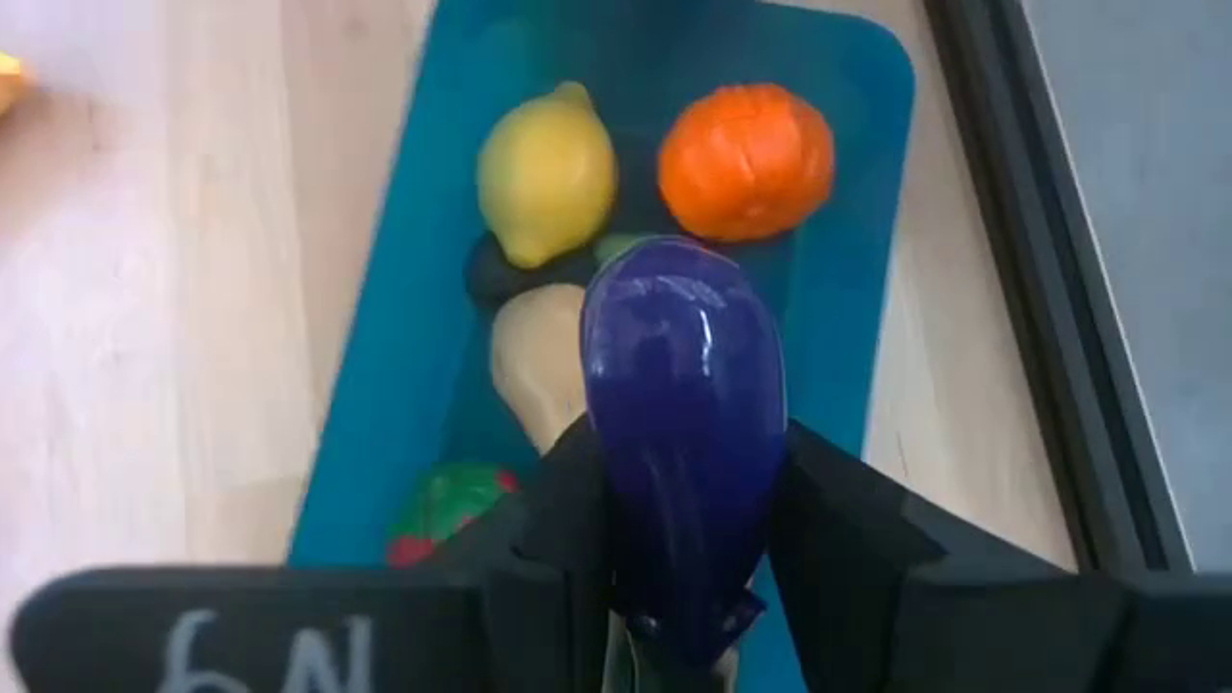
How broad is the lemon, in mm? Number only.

45

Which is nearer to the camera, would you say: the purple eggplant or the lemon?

purple eggplant

